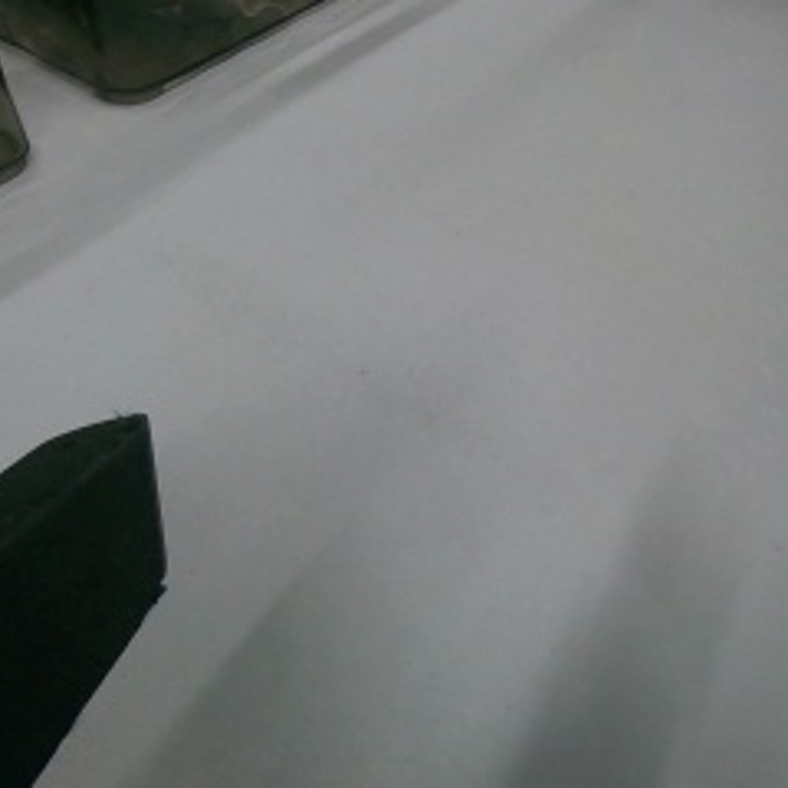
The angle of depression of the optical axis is 53 deg.
